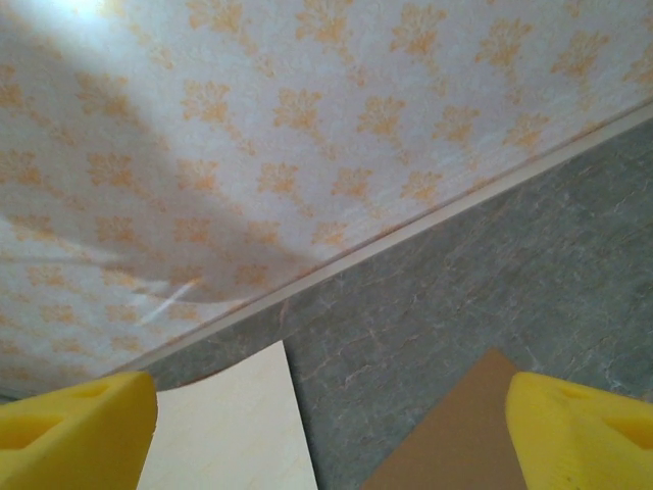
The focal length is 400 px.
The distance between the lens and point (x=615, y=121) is 18 in.
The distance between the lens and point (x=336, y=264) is 23 in.
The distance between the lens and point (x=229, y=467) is 19 in.
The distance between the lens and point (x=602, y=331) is 14 in.
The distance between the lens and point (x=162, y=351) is 27 in.
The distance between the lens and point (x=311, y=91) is 16 in.
